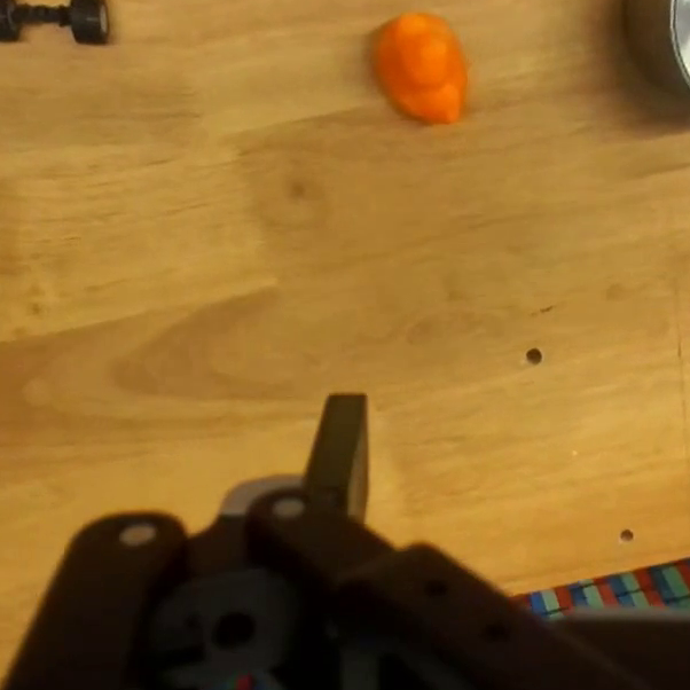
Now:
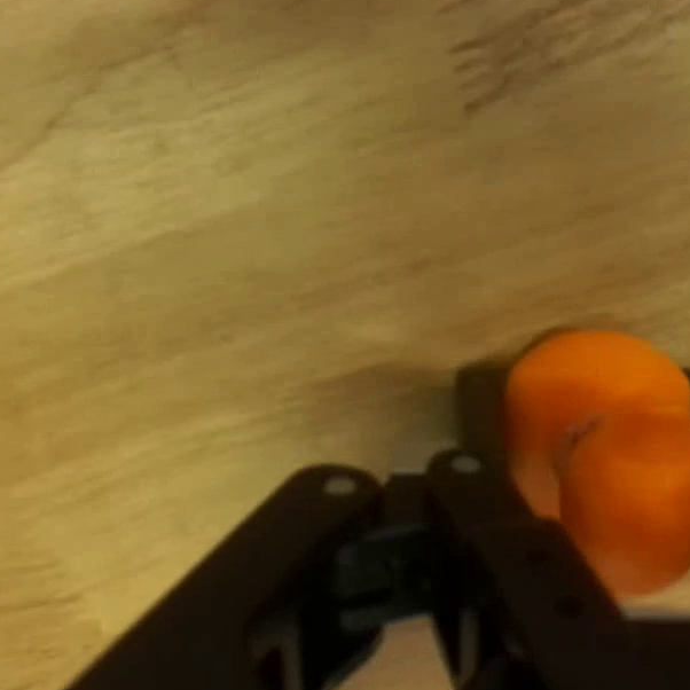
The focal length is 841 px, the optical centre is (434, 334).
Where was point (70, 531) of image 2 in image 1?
[203, 77]
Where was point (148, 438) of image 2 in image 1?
[247, 35]
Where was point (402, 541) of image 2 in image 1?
on the gripper
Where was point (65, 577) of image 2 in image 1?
[196, 101]
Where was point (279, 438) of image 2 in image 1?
[304, 45]
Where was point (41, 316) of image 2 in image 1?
out of view
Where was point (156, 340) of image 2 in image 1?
out of view
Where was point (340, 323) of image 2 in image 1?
out of view
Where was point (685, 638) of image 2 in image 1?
on the gripper
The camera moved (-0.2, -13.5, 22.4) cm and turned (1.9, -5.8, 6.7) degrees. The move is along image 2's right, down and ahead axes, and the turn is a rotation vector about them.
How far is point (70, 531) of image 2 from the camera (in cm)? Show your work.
Match in image 1: (203, 77)
Lens distortion: small
Corrected for the turn = (203, 77) rotated by (-1.9, 5.8, -6.7) degrees = (268, 136)
Parallax in y = 136 - 531 = -395 px
Pixels from centre = 136 - 334 = -198 px
Depth = (focal length * move down - pixels from centre * move ahead) / parallax = (841 * (-13.5) - (-198) * 22.4) / (-395) = (-11353.5 - (-4435.2)) / (-395) = -6918.3 / (-395) = 17.5 cm
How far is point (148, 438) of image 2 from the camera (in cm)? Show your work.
Match in image 1: (247, 35)
Lens distortion: small
Corrected for the turn = (247, 35) rotated by (-1.9, 5.8, -6.7) degrees = (305, 89)
Parallax in y = 89 - 438 = -349 px
Pixels from centre = 89 - 334 = -245 px
Depth = (focal length * move down - pixels from centre * move ahead) / parallax = (841 * (-13.5) - (-245) * 22.4) / (-349) = (-11353.5 - (-5488)) / (-349) = -5865.5 / (-349) = 16.8 cm
